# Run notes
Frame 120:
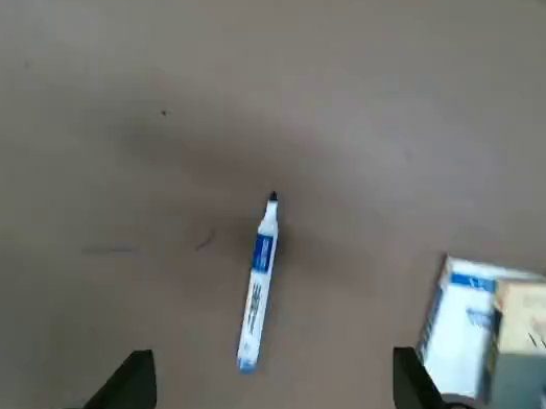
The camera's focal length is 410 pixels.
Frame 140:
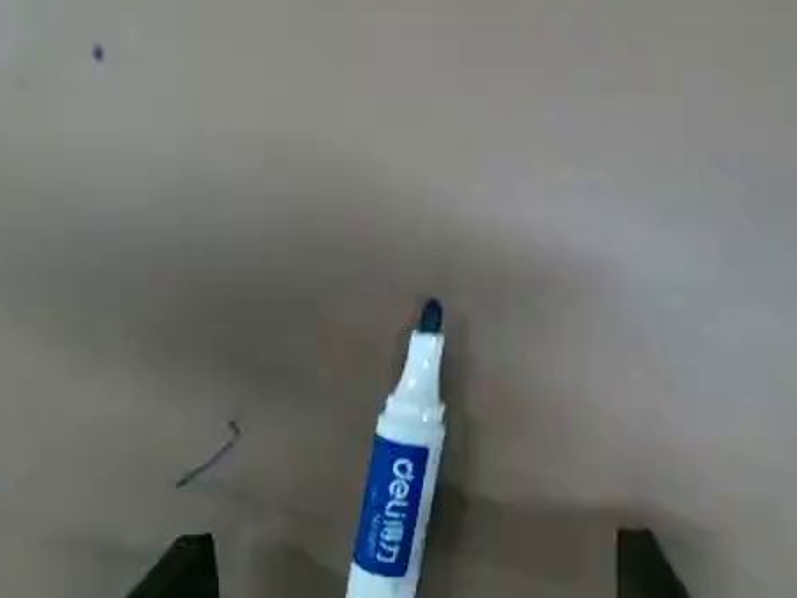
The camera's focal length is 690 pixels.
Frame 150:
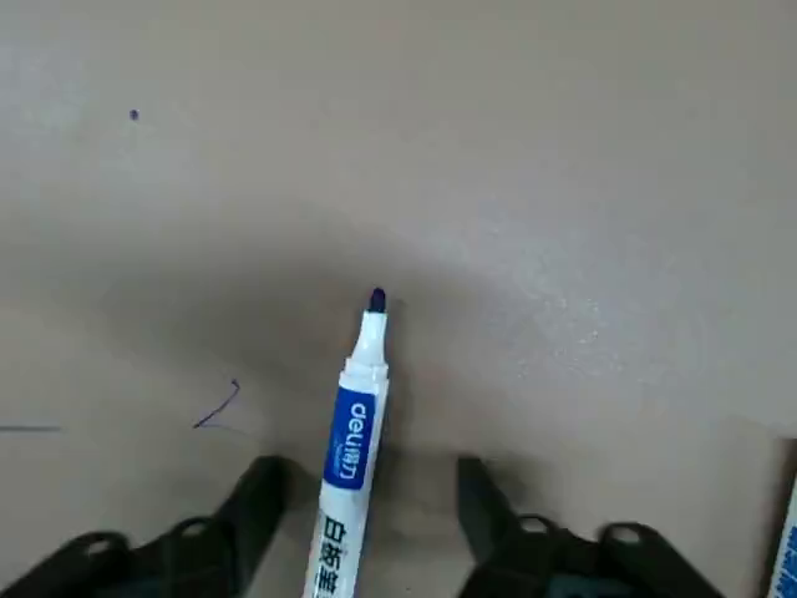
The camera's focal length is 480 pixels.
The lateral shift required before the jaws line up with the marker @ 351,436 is 0.005 metres left.
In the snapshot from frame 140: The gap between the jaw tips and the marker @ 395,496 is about 0.020 metres.
